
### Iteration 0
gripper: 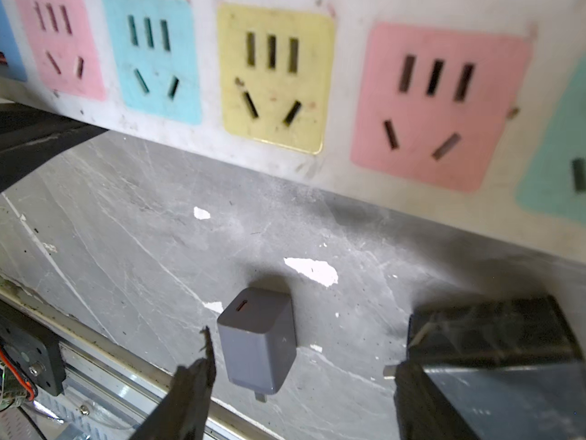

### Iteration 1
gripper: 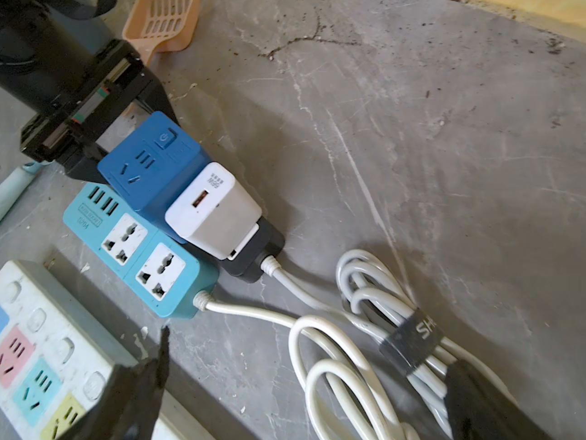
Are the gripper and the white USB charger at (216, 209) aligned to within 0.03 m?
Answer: no
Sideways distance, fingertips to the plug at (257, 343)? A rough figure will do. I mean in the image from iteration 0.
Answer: 0.02 m left, roughly.
